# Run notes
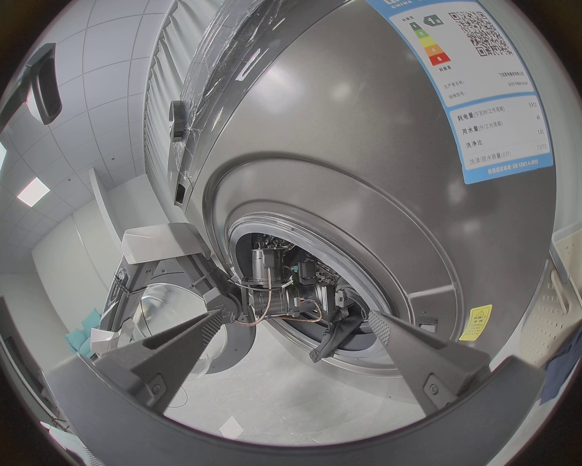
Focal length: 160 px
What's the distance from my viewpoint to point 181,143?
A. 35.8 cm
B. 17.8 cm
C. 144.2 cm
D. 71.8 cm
B
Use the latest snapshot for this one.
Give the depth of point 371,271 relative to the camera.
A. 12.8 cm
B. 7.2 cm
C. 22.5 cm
A
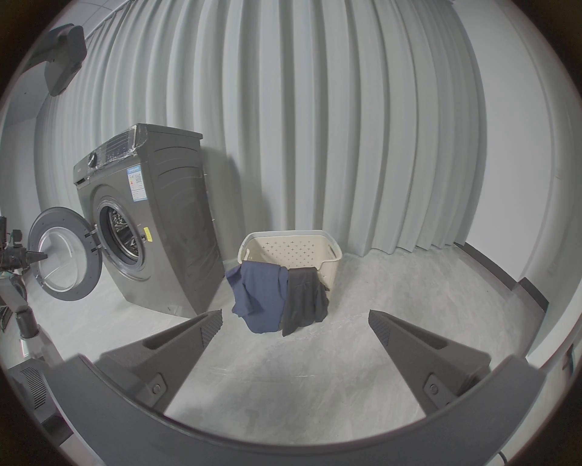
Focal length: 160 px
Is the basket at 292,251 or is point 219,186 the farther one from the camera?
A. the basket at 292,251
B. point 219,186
B
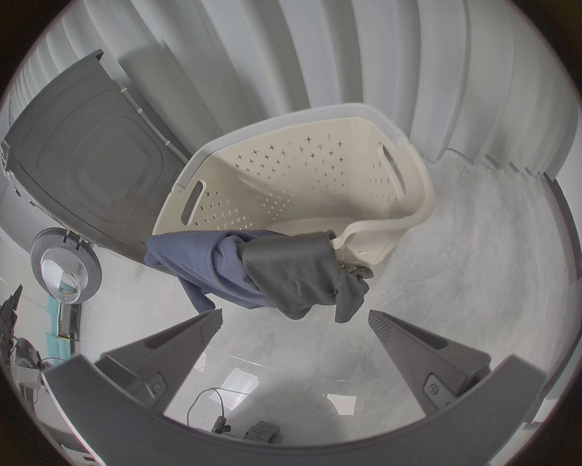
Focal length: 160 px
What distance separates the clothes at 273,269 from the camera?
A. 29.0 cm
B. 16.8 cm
B
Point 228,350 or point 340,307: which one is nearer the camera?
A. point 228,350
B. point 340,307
B
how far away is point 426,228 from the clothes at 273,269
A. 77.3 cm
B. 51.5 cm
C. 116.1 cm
B
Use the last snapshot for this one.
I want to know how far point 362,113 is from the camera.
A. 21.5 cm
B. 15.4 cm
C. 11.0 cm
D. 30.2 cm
A
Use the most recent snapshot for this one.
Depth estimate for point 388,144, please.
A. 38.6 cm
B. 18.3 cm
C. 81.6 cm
B
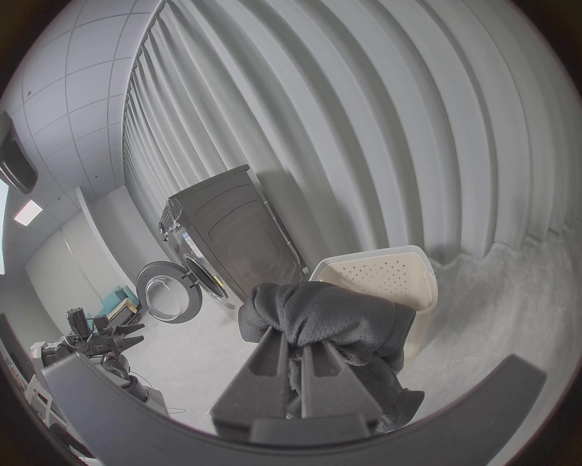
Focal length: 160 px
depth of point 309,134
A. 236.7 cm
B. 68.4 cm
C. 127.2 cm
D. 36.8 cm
B
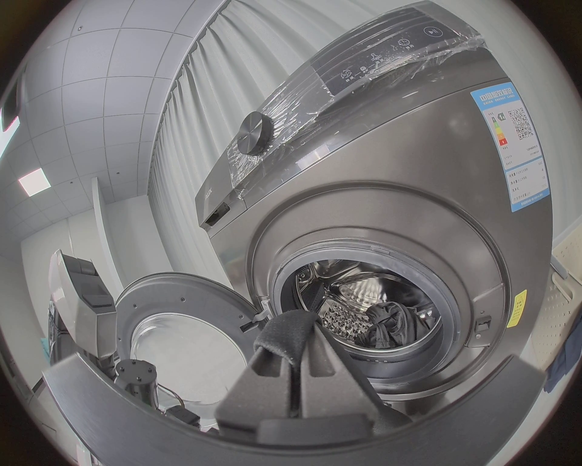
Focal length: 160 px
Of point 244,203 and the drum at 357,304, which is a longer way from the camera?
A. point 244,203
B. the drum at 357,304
B
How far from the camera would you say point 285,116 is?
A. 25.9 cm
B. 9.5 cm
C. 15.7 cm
C
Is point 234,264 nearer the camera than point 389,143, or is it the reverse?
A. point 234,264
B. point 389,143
B
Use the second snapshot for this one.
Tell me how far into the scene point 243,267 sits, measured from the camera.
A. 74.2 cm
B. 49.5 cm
B
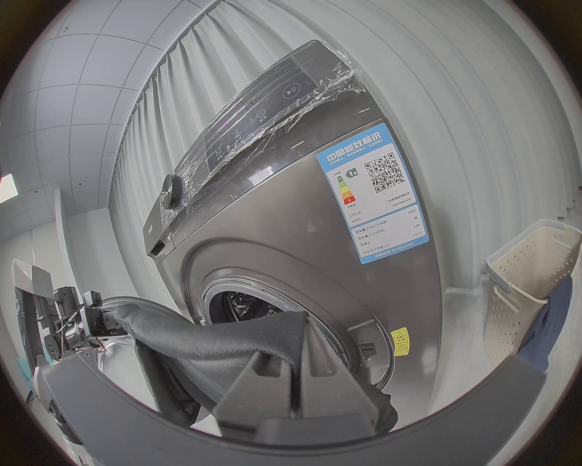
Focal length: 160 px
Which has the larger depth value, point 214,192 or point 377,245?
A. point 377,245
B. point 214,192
B
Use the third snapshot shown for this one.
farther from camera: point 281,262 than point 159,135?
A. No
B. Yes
A
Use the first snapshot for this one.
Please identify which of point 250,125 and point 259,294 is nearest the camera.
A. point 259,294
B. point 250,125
B
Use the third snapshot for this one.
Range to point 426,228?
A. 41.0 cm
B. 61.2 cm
A
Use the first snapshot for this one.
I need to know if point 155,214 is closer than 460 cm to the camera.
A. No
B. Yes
B
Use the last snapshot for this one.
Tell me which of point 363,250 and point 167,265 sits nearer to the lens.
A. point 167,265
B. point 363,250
B
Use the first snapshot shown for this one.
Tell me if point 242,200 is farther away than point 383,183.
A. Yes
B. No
A
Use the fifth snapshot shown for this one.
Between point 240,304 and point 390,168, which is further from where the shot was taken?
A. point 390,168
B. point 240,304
B
